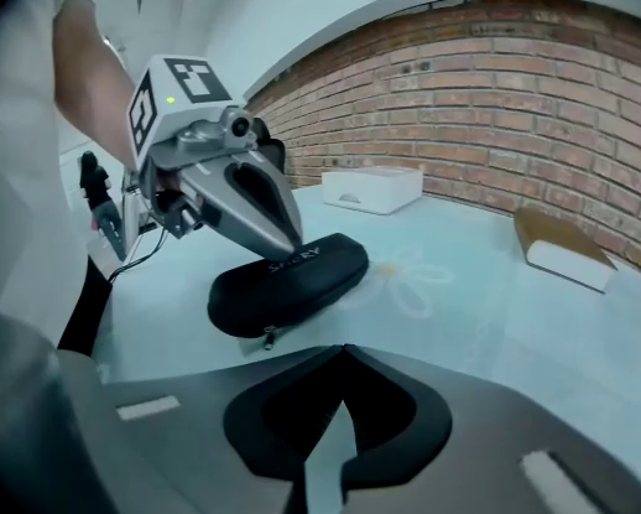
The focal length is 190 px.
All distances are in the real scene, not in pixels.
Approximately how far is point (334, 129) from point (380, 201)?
657 millimetres

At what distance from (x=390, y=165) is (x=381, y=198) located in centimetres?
38.7

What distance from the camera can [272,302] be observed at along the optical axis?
13.6cm

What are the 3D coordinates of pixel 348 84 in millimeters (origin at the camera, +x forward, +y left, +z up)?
(634, -95, 752)

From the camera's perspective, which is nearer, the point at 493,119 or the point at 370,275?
the point at 370,275

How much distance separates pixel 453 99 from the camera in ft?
1.224

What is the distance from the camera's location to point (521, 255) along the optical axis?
20.5 cm

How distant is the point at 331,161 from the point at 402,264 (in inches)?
33.32

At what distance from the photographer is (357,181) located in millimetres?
400

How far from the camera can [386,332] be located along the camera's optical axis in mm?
151

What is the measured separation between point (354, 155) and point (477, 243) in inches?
27.19

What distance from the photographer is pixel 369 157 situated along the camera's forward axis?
0.718m

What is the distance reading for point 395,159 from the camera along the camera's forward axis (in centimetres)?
62.6

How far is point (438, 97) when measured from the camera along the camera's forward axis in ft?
1.325

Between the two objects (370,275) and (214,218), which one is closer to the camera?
(214,218)

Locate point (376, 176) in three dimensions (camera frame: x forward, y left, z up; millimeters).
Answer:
(365, -116, 172)

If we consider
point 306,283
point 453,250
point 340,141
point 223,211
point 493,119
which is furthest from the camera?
point 340,141

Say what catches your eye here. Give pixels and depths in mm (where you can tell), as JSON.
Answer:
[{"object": "glasses case", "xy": [287, 283]}, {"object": "printed daisy", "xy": [415, 278], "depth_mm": 207}, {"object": "white box", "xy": [374, 187], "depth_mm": 378}]
